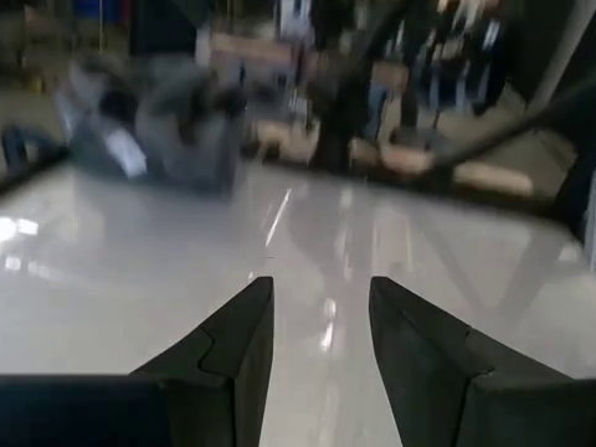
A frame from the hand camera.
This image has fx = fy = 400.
Camera-to-pixel (433, 253) range (cm)? Leave out the unit. -> 49.7
Estimate the distance between the camera and pixel (268, 250). Report lengths in cm. Leave out the unit. -> 45.9
Work out how far pixel (532, 236) is from the camera's viewpoint. Report lengths in cm. Leave out the unit. -> 56.7
Estimate how far from the lens pixel (121, 49) is. Report lengths in cm. Leave out the unit. -> 463.3
How far is pixel (72, 250) to pixel (268, 250) (cm)? Leave out the unit. -> 20.7
Compare the depth of pixel (13, 93) and pixel (72, 250); which is closer to the camera? -> pixel (72, 250)
How much distance separates the camera from pixel (191, 170) (cm)? Leave out the unit. -> 50.1
